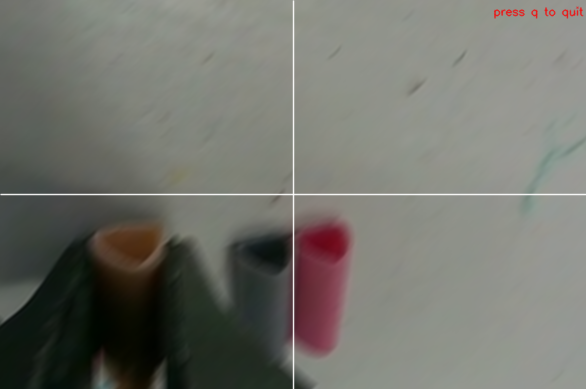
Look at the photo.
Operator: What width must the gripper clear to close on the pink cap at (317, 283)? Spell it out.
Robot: One centimetre
